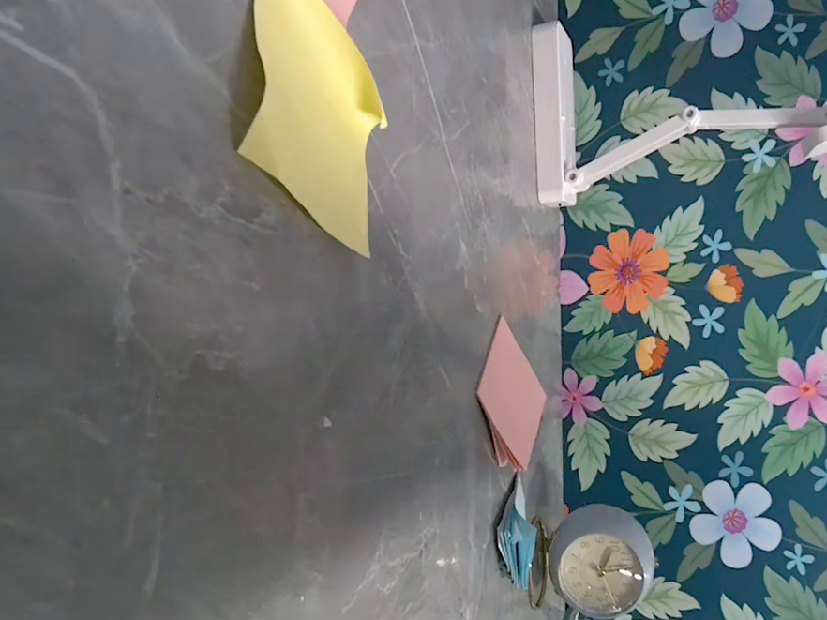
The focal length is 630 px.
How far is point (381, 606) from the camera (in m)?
0.281
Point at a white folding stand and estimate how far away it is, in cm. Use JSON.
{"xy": [563, 179], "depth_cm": 56.2}
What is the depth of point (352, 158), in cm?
25.4
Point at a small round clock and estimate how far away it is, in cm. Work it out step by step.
Position in the image: (600, 554)
Opposite edges: (563, 595), (641, 525)
Size in the image = √((641 - 563)² + (595 - 525)²) = 105 px
Real size ≈ 8.7 cm
Depth = focal length · real size / size in the image = 630 · 8.7 / 105 = 52.2 cm
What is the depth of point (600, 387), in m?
0.718
